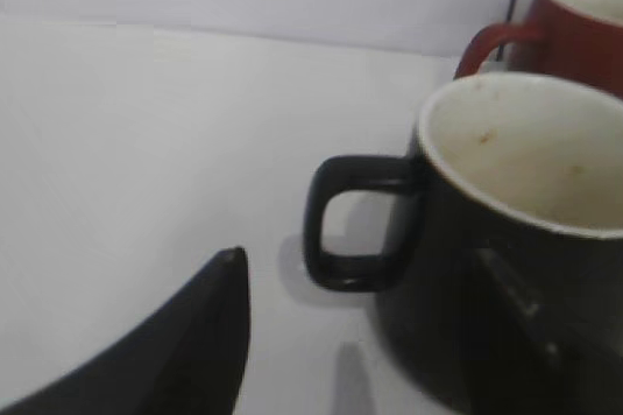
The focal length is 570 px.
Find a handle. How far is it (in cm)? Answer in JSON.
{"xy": [496, 35], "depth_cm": 28.6}
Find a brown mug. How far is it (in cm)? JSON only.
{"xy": [621, 33], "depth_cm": 26.1}
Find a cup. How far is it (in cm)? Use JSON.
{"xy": [538, 169], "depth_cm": 22.2}
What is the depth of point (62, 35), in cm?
38.8
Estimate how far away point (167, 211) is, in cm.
25.5
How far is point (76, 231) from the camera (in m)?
0.241
